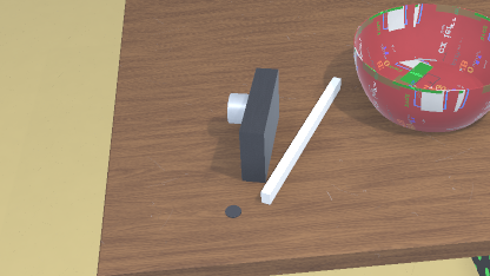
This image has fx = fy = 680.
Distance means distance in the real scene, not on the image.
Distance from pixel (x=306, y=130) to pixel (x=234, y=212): 15.9 cm
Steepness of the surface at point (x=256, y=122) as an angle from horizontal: 0 deg
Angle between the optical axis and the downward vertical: 50 deg
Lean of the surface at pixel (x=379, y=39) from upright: 17 deg
